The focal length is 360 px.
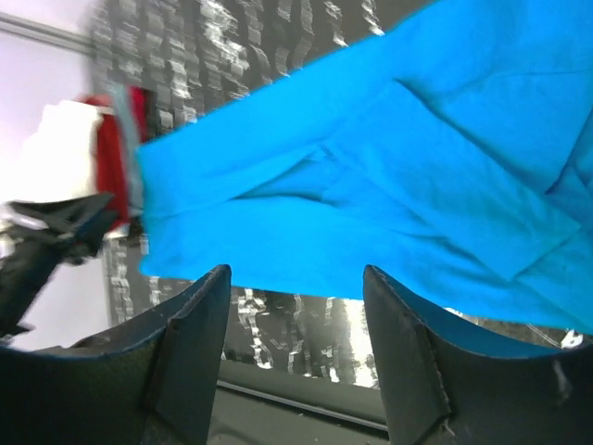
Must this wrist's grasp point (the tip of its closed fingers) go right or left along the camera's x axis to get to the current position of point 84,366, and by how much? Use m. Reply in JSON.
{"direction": "left", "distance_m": 0.028}

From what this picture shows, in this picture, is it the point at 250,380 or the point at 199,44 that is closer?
the point at 250,380

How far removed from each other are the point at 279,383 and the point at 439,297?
0.751 ft

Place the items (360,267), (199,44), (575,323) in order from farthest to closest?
1. (199,44)
2. (360,267)
3. (575,323)

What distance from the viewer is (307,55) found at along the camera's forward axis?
14.19 inches

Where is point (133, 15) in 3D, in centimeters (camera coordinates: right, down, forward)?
(-29.7, -37.7, 64.1)

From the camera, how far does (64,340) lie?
0.762 meters

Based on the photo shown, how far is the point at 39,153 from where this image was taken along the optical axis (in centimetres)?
65.0

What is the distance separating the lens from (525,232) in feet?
0.692

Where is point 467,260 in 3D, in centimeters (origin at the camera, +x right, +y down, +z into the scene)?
(11.7, 2.3, 25.2)

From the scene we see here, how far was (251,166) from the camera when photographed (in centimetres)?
41.1

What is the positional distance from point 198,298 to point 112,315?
0.781m

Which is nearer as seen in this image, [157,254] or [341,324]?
[341,324]

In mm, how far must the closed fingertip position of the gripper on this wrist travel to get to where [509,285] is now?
162

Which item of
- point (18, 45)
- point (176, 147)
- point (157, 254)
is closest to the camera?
point (176, 147)

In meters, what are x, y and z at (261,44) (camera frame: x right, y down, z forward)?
(-0.043, -0.204, 0.406)

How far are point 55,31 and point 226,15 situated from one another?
1.994 feet

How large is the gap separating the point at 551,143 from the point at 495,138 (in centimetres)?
3.1

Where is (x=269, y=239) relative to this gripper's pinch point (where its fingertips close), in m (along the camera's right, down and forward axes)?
(-0.032, -0.005, 0.252)

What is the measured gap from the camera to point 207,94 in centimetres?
48.7

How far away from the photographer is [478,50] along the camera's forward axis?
0.240 meters

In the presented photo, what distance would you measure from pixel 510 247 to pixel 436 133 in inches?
3.62

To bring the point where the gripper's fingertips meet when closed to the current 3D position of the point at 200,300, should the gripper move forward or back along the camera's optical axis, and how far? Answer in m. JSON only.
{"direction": "back", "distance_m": 0.045}

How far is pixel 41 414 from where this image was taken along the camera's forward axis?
4.6 cm

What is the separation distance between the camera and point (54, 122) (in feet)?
1.916

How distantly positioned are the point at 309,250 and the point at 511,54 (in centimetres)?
22.6

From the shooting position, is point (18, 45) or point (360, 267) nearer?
point (360, 267)
